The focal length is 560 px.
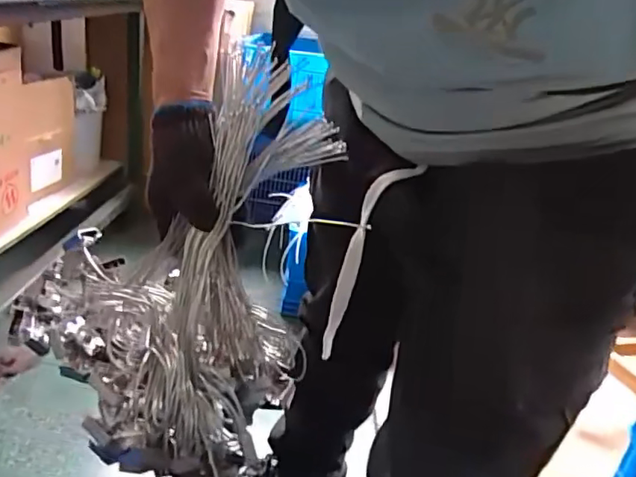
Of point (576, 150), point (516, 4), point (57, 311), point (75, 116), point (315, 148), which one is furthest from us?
point (75, 116)

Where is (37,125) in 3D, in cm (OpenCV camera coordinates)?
(-72.4, -29.3, 137.8)

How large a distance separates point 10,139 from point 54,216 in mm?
361

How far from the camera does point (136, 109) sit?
1.681m

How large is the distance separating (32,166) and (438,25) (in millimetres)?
1510

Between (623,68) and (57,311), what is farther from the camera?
(57,311)

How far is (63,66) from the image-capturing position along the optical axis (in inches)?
79.94

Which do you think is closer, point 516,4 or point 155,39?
point 516,4

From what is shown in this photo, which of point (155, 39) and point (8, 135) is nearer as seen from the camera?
point (155, 39)

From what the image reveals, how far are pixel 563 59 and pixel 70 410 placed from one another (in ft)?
3.598

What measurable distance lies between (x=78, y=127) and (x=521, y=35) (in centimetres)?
162.6

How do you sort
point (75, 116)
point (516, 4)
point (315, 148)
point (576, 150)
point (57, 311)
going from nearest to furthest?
point (516, 4) < point (576, 150) < point (315, 148) < point (57, 311) < point (75, 116)

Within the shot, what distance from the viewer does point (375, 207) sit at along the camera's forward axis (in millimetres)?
500

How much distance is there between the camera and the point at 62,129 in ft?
5.034

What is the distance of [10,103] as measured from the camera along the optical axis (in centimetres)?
126.1

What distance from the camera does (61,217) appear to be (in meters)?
1.589

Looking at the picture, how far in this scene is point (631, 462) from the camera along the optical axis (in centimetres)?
85.1

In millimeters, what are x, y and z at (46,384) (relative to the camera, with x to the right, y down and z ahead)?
(-558, 300, 1097)

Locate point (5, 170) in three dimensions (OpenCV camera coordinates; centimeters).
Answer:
(-73.7, -16.0, 125.0)

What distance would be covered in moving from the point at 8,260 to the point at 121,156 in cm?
59.2

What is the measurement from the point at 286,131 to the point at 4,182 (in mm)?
1043

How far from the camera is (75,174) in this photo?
163.5 centimetres

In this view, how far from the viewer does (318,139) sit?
47.9cm
